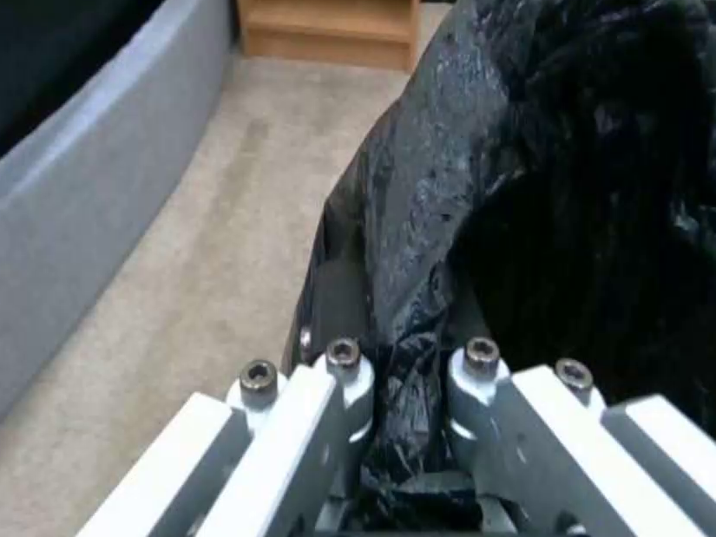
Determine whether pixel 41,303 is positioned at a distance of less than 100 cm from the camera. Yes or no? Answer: yes
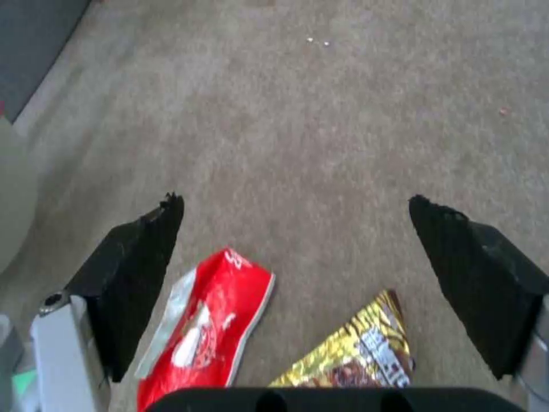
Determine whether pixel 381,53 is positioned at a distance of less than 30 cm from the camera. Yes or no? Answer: no
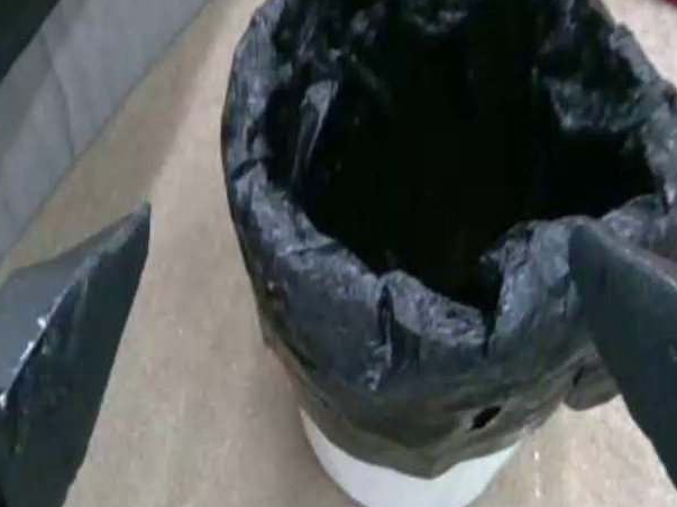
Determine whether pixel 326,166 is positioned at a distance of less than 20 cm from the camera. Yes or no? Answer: no
